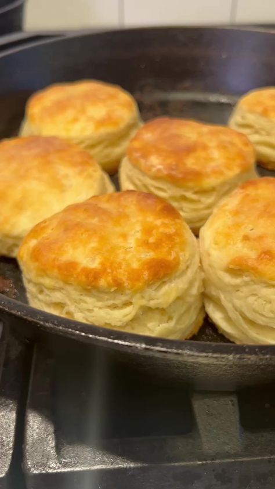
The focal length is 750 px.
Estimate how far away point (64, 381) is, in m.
0.316
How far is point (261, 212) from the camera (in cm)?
30.7
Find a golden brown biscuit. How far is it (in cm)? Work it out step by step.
Pixel: (118, 266)
Opposite edges: (22, 245), (201, 283)
Size in pixels = sqrt((201 - 22)^2 + (283 - 245)^2) = 183 px
Physical size ≈ 7.2 cm
Distance = focal length * physical size / size in pixels = 750 * 7.2 / 183 = 29.5 cm
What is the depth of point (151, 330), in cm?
29.2
